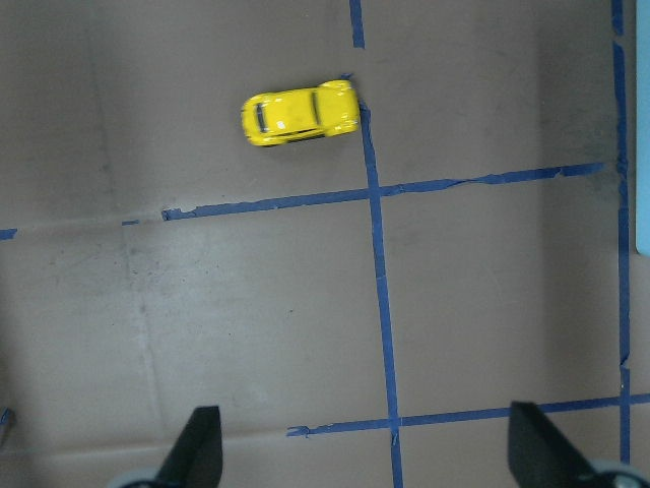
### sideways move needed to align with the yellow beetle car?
4.5 cm left

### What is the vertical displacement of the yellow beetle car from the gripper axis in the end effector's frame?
14.9 cm up

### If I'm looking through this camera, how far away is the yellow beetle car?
Approx. 42.8 cm

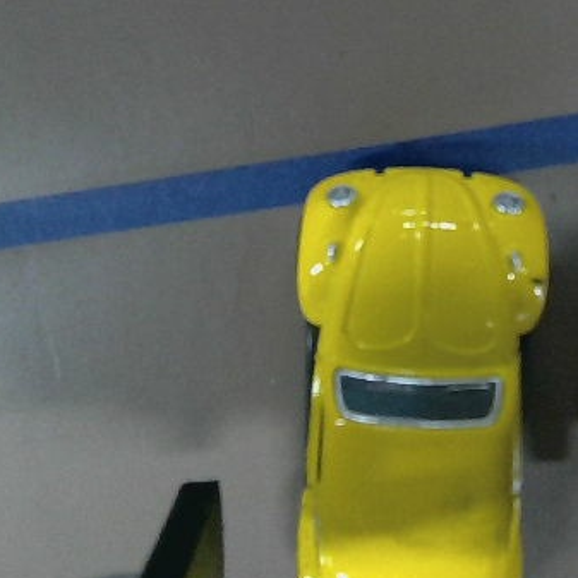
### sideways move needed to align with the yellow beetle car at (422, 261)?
0.1 cm right

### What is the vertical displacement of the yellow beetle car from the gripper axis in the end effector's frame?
5.1 cm up

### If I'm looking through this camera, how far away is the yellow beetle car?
Approx. 15.0 cm

